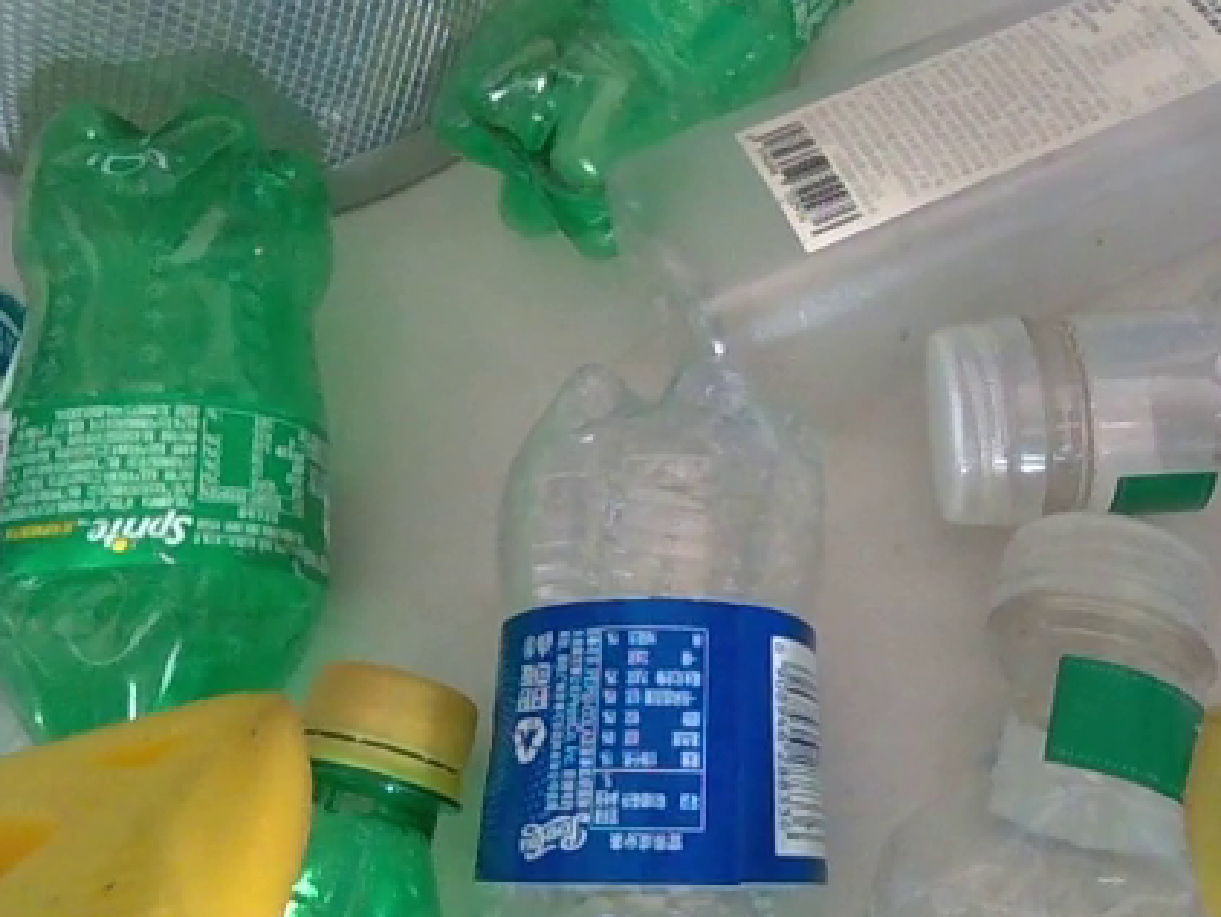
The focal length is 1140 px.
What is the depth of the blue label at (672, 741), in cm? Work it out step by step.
True size ≈ 5.2 cm
Endpoints: (493, 741), (817, 741)
Size in the image = 817 - 493 = 324 px
Distance = focal length × true size / size in the image = 1140 × 5.2 / 324 = 18.3 cm
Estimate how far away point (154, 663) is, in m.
0.196
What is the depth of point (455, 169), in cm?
30.3
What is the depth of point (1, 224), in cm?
30.3
